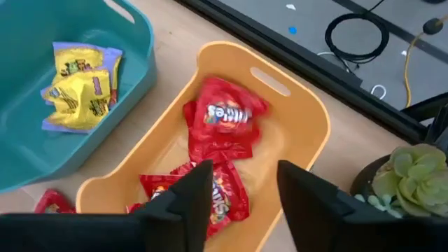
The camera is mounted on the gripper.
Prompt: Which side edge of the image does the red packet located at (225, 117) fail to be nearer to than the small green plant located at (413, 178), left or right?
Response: Right.

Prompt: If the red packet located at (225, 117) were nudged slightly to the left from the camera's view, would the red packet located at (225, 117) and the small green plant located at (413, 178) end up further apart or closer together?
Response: Further apart.

